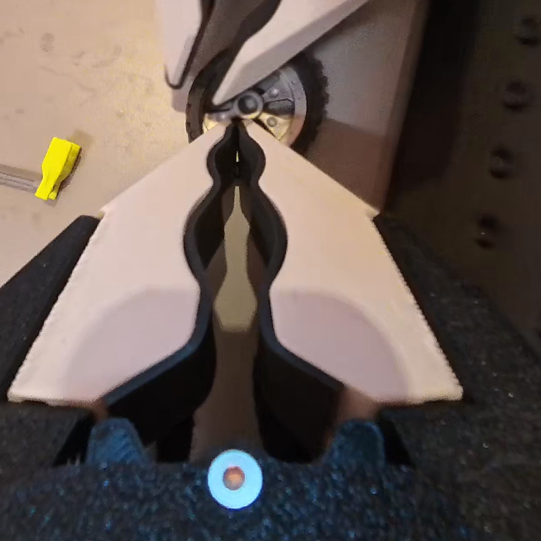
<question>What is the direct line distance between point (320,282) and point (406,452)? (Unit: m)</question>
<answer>0.029 meters</answer>
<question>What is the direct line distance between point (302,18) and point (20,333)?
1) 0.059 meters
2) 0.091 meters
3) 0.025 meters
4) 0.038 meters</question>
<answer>2)</answer>
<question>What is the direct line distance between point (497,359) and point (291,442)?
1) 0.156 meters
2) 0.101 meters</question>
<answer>2)</answer>
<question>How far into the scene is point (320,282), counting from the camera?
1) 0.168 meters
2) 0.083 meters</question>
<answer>2)</answer>
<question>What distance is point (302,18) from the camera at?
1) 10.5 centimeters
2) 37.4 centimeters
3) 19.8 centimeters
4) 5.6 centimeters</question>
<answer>1)</answer>
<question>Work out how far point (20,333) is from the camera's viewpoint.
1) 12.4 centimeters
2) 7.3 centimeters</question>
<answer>2)</answer>
